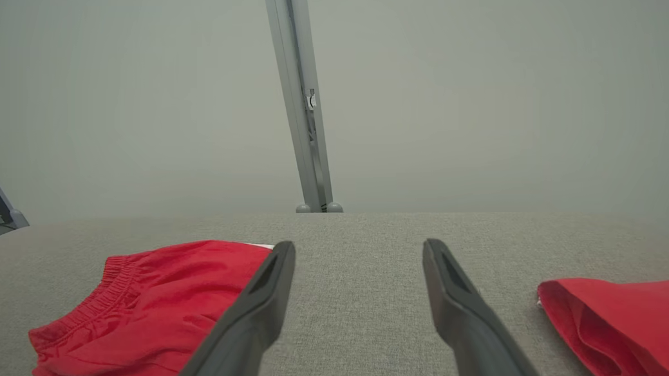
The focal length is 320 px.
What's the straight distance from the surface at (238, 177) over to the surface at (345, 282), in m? About 0.566 m
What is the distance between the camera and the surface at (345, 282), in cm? About 30.7 cm
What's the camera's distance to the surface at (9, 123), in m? About 0.890 m
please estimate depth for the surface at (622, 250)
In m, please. About 0.318 m
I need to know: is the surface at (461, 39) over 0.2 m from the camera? Yes
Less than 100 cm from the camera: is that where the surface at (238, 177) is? Yes
